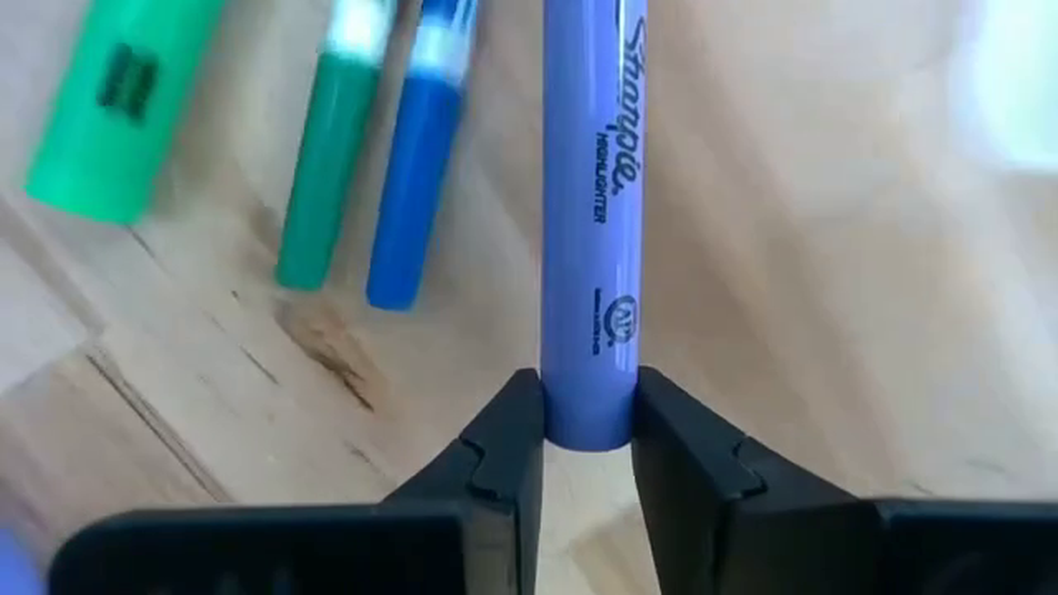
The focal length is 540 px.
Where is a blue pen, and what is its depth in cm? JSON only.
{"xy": [415, 166], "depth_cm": 10.5}
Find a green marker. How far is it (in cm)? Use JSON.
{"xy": [116, 106], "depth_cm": 9.5}
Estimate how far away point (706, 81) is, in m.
0.115
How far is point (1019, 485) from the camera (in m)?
0.136
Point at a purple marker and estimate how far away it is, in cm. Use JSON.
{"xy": [590, 199], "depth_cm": 9.1}
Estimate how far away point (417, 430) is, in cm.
12.4
